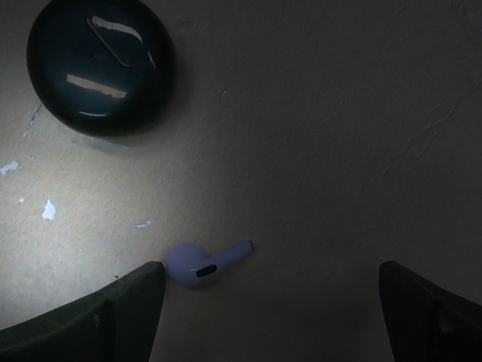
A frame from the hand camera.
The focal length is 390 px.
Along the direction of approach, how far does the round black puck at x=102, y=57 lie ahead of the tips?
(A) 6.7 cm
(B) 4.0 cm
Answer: B
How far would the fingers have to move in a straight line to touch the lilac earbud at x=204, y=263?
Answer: 2.6 cm.
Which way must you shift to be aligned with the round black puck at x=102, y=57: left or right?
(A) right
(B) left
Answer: B
